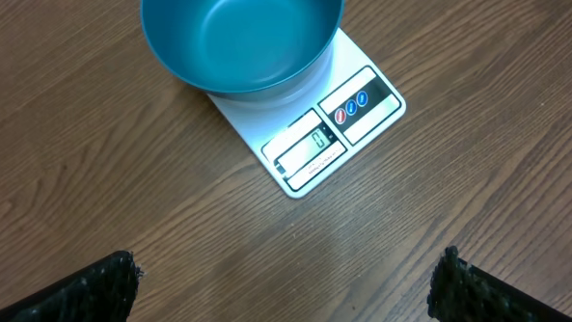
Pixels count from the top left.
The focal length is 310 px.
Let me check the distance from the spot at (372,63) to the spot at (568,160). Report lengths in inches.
About 8.6 inches.
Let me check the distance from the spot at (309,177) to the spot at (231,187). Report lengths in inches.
About 3.2 inches.
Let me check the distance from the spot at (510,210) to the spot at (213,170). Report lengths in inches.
About 11.8 inches.
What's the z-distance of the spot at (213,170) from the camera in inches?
About 13.0 inches.
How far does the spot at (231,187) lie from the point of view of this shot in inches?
About 12.7 inches.
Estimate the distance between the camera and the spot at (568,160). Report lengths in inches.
About 12.0 inches.
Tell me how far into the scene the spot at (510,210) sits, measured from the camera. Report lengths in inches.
About 11.8 inches.
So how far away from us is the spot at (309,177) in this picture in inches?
About 12.0 inches.
